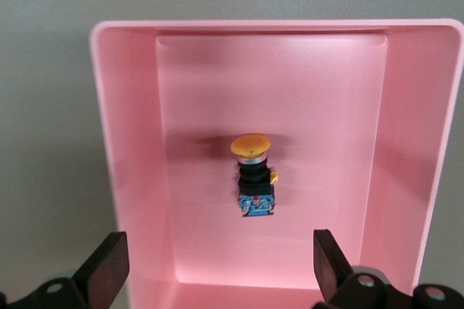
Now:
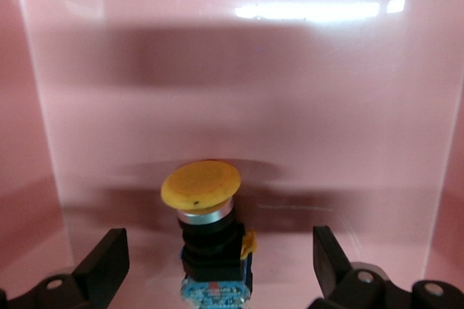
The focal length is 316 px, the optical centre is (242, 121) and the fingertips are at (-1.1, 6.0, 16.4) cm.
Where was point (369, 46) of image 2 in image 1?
[334, 76]
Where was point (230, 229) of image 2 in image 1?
[264, 168]
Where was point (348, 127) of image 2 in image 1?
[325, 116]
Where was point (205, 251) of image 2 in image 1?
[252, 179]
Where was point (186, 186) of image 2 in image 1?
[245, 145]
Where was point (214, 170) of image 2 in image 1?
[257, 137]
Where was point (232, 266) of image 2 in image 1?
[265, 186]
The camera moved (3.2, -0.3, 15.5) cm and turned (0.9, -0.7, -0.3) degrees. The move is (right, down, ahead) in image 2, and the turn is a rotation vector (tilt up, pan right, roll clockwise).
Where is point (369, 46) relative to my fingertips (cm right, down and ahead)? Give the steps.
In image 1: (334, 76)
Lens distortion: small
Without the rotation = (334, 76) rotated by (-0.9, 0.7, 0.3) degrees = (338, 81)
Shift in y = 81 - 46 = 35 px
Pixels from centre = 81 - 121 = -40 px
Depth = (focal length * move down - pixels from centre * move ahead) / shift = (316 * (-0.3) - (-40) * 15.5) / 35 = (-94.8 - (-620)) / 35 = 525.2 / 35 = 15.0 cm
Right of the camera = (x - centre x) * depth / focal length = (369 - 242) * 15.0 / 316 = 6.0 cm
Down from the camera = (y - centre y) * depth / focal length = (46 - 121) * 15.0 / 316 = -3.6 cm
From the fingertips = (right, down, depth) - fingertips = (6.0, -3.6, 15.0) - (-1.1, 6.0, 16.4) = (7.1, -9.6, -1.4) cm
Between the fingers? no
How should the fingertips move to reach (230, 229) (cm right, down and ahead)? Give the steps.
In image 1: (264, 168)
Lens distortion: small
Without the rotation = (264, 168) rotated by (-0.9, 0.7, 0.3) degrees = (268, 173)
Shift in y = 173 - 229 = -56 px
Pixels from centre = 173 - 121 = 52 px
Depth = (focal length * move down - pixels from centre * move ahead) / shift = (316 * (-0.3) - 52 * 15.5) / (-56) = (-94.8 - 806) / (-56) = -900.8 / (-56) = 16.1 cm
Right of the camera = (x - centre x) * depth / focal length = (230 - 242) * 16.1 / 316 = -0.6 cm
Down from the camera = (y - centre y) * depth / focal length = (229 - 121) * 16.1 / 316 = 5.5 cm
From the fingertips = (right, down, depth) - fingertips = (-0.6, 5.5, 16.1) - (-1.1, 6.0, 16.4) = (0.5, -0.5, -0.3) cm
Between the fingers? yes
